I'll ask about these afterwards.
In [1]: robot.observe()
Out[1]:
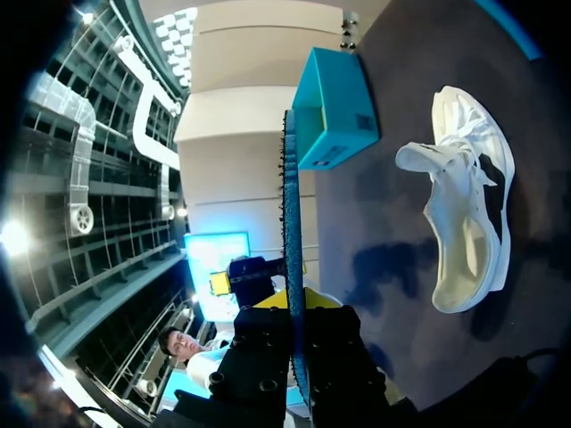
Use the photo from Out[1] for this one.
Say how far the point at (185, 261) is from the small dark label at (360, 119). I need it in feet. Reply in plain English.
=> That's roughly 25.8 feet.
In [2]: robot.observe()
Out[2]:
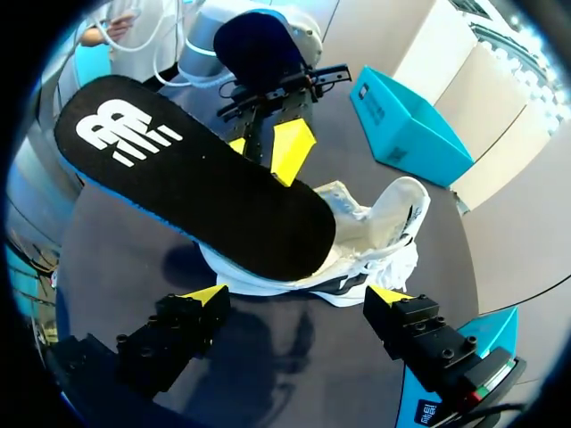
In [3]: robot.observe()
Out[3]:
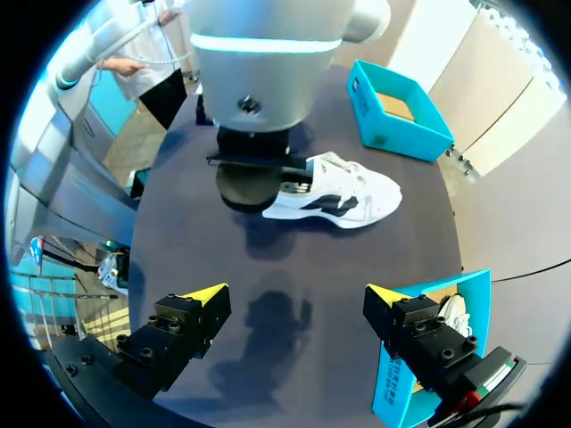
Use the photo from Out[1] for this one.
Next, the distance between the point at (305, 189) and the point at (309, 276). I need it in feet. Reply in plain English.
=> 3.5 feet or so.
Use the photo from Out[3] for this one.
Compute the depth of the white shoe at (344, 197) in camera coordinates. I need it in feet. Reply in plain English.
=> Looks like 1.0 feet.
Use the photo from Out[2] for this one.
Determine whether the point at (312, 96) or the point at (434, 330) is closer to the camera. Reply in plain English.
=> Closer: the point at (434, 330)
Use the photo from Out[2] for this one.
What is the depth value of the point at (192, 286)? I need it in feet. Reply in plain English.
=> Estimated at 0.6 feet.
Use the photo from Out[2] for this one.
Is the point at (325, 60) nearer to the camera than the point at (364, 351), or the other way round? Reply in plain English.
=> Closer: the point at (364, 351)
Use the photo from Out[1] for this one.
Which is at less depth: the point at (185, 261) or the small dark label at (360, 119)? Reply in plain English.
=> The small dark label at (360, 119) is nearer the lens.
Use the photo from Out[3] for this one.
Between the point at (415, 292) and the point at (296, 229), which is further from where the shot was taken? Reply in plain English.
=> The point at (296, 229), I'd say.
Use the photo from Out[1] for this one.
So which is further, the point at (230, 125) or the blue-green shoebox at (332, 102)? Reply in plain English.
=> The point at (230, 125), I'd say.
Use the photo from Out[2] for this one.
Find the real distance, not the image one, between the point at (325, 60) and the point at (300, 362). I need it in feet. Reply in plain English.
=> I get 6.6 feet.
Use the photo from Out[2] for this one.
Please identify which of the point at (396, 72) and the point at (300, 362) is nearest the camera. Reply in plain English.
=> Pretty sure it's the point at (300, 362).
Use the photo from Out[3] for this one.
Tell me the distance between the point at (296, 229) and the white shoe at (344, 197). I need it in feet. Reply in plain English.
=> That's roughly 0.5 feet.
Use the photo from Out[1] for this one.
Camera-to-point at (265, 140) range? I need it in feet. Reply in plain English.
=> Estimated at 5.3 feet.
